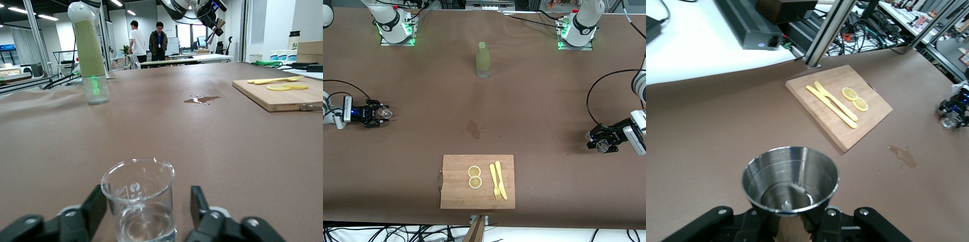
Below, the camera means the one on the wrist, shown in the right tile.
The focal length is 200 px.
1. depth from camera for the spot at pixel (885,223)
9.3cm
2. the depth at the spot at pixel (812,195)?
11.7cm
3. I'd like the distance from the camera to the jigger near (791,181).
11.9cm
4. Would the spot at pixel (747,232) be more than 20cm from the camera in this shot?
No
